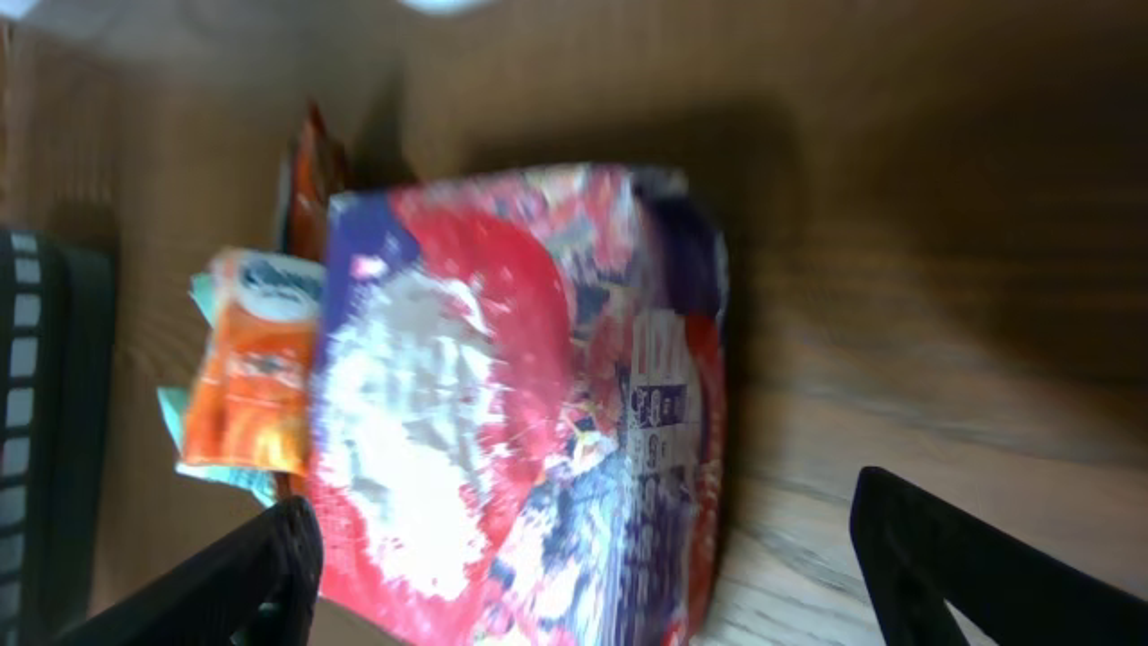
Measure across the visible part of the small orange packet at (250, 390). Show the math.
Actual span ≈ 7.2 cm
Edges: (243, 467), (264, 253)
Span in pixels = √((264 − 243)² + (467 − 253)²) = 215 px
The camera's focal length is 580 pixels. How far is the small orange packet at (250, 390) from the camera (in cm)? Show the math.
Distance = focal length × actual span ÷ span in pixels = 580 × 7.2 ÷ 215 = 19.4 cm
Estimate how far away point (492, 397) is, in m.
0.123
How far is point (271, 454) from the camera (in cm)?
18.5
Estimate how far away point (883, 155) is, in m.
0.135
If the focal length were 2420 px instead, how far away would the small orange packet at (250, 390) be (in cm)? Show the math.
Distance = focal length × actual span ÷ span in pixels = 2420 × 7.2 ÷ 215 = 81.0 cm
